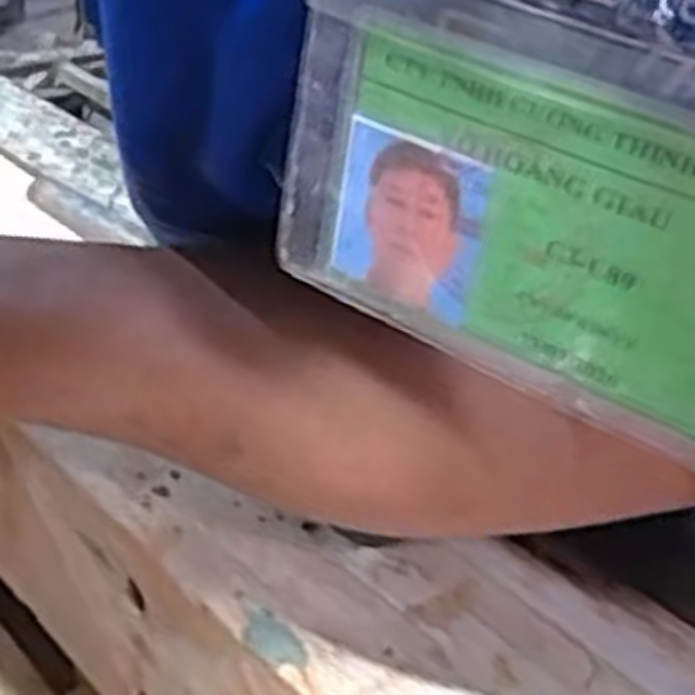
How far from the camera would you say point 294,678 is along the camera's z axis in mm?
351

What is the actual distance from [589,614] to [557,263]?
0.686 ft

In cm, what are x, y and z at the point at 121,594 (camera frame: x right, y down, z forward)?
(-7.9, 8.6, 41.9)

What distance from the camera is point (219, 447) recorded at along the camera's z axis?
0.323 metres

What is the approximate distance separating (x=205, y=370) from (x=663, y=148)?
0.160 metres

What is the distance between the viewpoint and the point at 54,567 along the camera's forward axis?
0.457 meters

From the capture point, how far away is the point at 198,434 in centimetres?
32.3

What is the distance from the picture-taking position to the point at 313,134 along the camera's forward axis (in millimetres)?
227

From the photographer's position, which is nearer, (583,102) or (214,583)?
(583,102)

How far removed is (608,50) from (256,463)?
0.559 ft

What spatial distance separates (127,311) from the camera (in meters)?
0.329

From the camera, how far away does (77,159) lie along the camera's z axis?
2.199ft

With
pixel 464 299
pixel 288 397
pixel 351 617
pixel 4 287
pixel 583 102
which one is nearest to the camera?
pixel 583 102

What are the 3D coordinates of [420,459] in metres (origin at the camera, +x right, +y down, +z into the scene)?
(0.018, 0.028, 0.301)

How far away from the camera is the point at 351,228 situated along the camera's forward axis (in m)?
0.231

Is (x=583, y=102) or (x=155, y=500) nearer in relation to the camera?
(x=583, y=102)

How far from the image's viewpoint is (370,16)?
208 mm

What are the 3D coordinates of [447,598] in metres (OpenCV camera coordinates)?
(0.032, 0.080, 0.388)

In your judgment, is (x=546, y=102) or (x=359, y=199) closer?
(x=546, y=102)

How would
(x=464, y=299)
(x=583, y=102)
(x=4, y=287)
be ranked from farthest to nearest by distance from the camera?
(x=4, y=287), (x=464, y=299), (x=583, y=102)

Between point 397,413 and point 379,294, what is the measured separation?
2.96 inches

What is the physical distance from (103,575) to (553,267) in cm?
26.6

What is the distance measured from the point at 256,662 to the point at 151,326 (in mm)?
107
